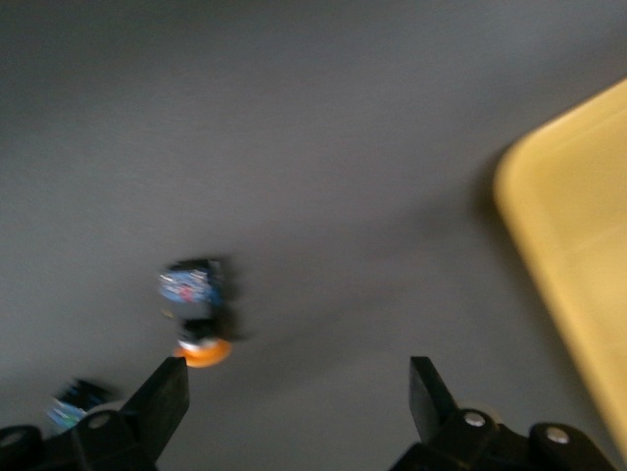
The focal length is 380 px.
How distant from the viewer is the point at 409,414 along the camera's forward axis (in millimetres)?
338

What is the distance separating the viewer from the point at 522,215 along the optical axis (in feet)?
0.811

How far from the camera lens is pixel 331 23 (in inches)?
9.88

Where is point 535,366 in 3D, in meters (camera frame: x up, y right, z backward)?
(-0.109, 0.184, -0.316)

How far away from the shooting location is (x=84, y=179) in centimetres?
29.0

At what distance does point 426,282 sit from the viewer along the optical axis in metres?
0.300

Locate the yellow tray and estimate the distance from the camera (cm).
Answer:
(578, 245), 28.1 cm

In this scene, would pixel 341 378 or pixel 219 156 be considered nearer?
pixel 219 156

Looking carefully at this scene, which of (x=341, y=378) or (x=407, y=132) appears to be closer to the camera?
(x=407, y=132)

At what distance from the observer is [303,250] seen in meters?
0.298

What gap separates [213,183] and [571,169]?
0.259 metres

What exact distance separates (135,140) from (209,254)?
101mm

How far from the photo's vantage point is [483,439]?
0.315ft

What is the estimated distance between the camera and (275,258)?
0.301 m

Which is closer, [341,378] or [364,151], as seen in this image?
[364,151]

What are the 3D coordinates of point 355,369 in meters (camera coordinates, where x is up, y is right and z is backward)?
(-0.114, 0.034, -0.327)

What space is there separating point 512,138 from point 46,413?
0.468 m

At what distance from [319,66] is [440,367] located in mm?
259
